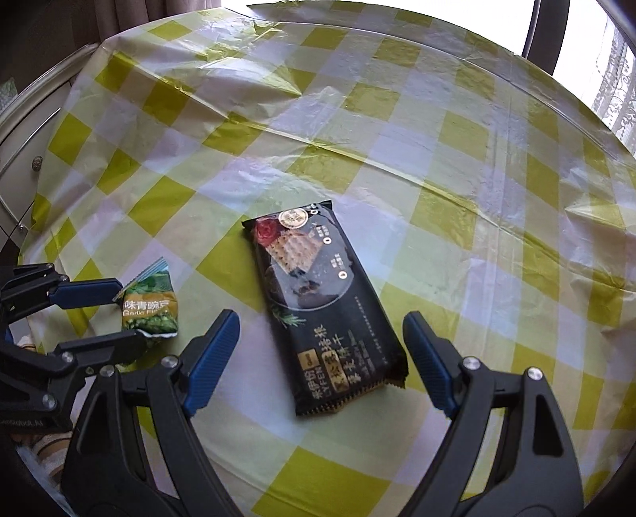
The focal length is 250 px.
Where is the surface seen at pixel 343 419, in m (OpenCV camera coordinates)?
(0.011, 0.090, 0.104)

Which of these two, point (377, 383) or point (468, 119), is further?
point (468, 119)

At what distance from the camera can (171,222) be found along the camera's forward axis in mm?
172

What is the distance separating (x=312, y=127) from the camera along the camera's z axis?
232mm

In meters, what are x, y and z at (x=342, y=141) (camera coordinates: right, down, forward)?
(0.019, -0.102, 0.221)

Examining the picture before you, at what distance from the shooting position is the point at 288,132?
0.231 metres

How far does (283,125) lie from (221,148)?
70 mm

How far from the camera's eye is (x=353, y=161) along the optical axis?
0.209 metres

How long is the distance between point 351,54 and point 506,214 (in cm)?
27.8

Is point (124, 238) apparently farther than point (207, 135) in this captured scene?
No

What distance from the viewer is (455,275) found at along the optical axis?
153mm

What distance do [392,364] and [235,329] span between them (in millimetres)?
79

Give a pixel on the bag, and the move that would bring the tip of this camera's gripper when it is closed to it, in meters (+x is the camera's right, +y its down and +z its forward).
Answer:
(148, 312), offset (-0.100, 0.001, -0.019)

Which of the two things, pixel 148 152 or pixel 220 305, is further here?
pixel 148 152

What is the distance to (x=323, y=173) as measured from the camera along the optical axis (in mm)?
202

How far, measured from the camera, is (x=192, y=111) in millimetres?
226

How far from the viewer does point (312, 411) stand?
0.100 meters
